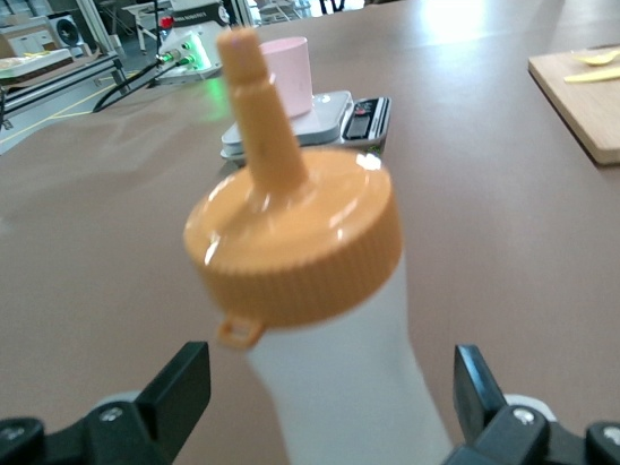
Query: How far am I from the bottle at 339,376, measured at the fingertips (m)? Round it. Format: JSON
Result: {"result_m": 0.06}
